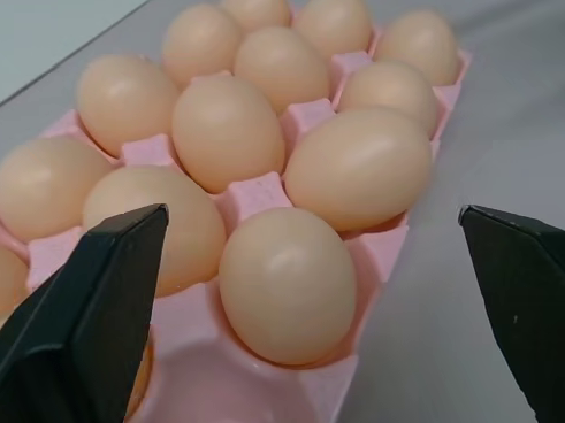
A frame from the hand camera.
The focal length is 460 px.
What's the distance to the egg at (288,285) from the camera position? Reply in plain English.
From the viewpoint of this photo, the egg at (288,285) is 5 in away.
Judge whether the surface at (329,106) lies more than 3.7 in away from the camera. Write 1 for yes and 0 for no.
1
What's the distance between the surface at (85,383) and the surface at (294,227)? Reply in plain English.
A straight line from the surface at (85,383) to the surface at (294,227) would be 3 in long.
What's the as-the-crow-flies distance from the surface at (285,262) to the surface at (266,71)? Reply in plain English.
The distance separating the surface at (285,262) and the surface at (266,71) is roughly 3 in.
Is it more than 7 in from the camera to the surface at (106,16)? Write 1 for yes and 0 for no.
1
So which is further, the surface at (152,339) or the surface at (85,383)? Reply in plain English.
Of the surface at (152,339) and the surface at (85,383), the more distant from the viewpoint is the surface at (152,339).
